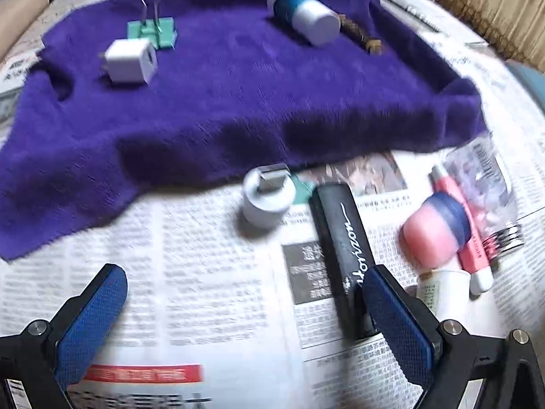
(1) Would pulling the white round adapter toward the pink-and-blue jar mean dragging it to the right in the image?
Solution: yes
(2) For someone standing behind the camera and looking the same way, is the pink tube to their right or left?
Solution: right
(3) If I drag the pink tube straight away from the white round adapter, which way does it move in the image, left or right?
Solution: right
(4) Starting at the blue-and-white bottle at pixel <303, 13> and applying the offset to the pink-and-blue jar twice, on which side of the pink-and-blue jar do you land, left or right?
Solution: right
